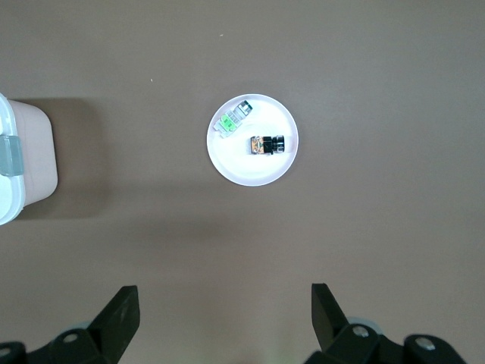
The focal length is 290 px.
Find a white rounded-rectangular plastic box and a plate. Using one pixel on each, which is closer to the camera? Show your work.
White rounded-rectangular plastic box: at (27, 155), depth ≈ 51.6 cm
Plate: at (270, 119), depth ≈ 59.7 cm
Comparison: 51.6 < 59.7
Closer: white rounded-rectangular plastic box
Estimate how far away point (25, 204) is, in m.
0.523
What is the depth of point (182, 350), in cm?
68.0
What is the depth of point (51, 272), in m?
0.662
